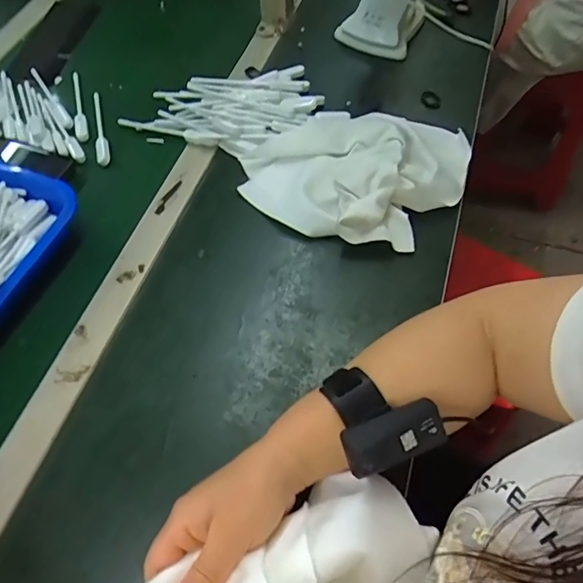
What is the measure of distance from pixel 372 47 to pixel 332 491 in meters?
0.589

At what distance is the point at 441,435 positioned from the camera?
1.030ft

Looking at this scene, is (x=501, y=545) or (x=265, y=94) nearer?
(x=501, y=545)

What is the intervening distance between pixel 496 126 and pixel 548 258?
0.415 meters

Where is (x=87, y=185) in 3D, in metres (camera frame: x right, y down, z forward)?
(-0.255, -0.133, 0.573)

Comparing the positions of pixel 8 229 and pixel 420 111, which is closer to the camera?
pixel 8 229

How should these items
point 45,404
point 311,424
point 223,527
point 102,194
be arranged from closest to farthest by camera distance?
point 223,527 → point 311,424 → point 45,404 → point 102,194

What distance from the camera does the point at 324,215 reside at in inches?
19.07

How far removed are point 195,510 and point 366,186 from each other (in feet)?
1.126

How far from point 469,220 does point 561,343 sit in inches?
45.05

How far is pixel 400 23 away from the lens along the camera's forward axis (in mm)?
648

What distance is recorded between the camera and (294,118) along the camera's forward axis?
0.569 metres

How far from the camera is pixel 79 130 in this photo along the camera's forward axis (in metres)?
0.601

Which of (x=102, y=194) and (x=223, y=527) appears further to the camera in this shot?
(x=102, y=194)

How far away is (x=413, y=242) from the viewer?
1.555ft

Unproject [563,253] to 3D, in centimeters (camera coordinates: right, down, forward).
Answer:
(79.9, -11.2, 134.4)

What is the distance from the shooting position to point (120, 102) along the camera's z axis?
2.053ft

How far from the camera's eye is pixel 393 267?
46.8 centimetres

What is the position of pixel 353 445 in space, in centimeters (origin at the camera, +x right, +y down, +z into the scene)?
(4.1, 10.1, 30.0)

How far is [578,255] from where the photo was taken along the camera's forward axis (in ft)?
4.400

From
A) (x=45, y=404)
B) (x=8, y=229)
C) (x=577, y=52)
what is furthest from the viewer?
(x=577, y=52)

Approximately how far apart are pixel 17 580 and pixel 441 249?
1.552ft

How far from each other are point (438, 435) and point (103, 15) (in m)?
0.818
